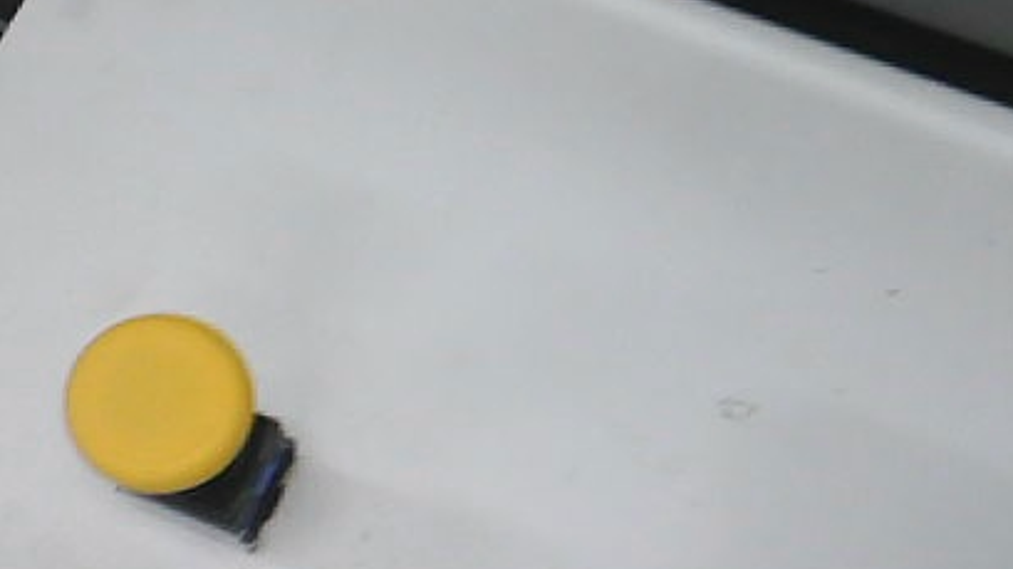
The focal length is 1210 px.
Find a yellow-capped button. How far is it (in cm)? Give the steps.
Pixel: (162, 394)
Edges: (68, 404), (253, 404)
Apparent size = 253 − 68 = 185 px
True size ≈ 3.8 cm
Depth = focal length × true size / apparent size = 1210 × 3.8 / 185 = 24.9 cm
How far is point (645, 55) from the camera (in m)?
0.356
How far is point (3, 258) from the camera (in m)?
0.335
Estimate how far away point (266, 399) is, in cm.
32.4
